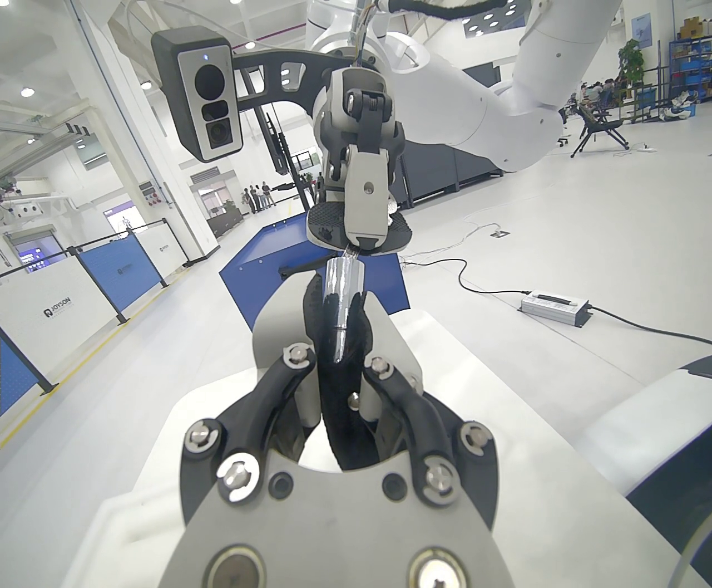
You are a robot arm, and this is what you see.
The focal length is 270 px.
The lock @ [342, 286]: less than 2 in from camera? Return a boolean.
false
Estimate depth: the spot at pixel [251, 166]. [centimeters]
668.5 cm
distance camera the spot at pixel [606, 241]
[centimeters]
169.1 cm
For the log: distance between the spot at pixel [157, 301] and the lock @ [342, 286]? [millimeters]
4897 mm
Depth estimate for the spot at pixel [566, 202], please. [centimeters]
244.5 cm
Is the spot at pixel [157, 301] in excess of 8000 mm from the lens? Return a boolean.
false
